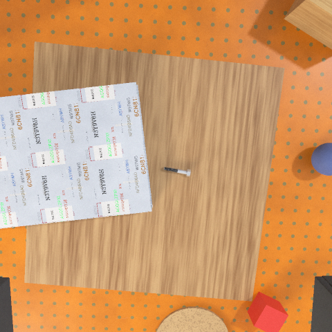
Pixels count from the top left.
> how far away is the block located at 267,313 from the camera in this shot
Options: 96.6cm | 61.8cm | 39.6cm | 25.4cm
39.6cm
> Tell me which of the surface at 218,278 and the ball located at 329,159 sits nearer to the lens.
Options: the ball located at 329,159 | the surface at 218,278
the ball located at 329,159
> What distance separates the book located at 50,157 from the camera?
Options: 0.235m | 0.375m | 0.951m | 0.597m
0.375m
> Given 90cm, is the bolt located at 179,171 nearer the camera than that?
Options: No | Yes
Yes
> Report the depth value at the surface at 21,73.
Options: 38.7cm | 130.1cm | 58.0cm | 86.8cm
38.7cm
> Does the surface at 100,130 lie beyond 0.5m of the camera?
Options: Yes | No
No
